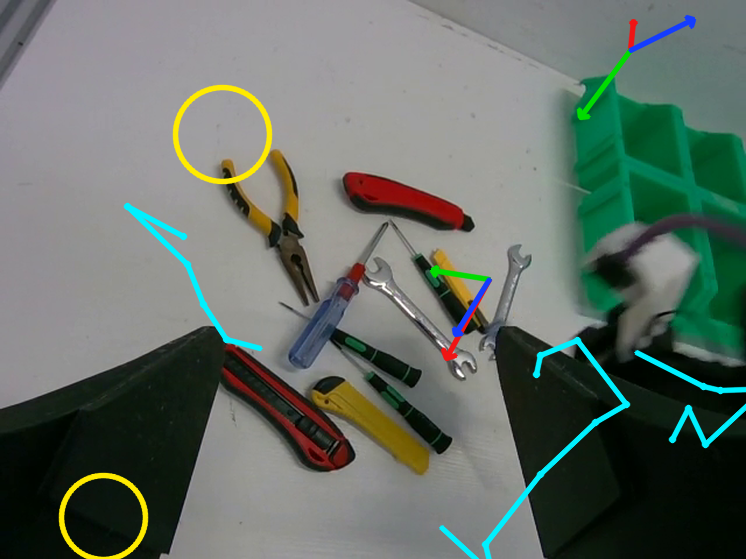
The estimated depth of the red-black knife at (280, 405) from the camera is 0.37 meters.
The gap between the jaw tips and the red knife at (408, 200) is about 0.35 meters.
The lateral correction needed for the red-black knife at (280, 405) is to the left.
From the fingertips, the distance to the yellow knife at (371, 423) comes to 0.27 meters.
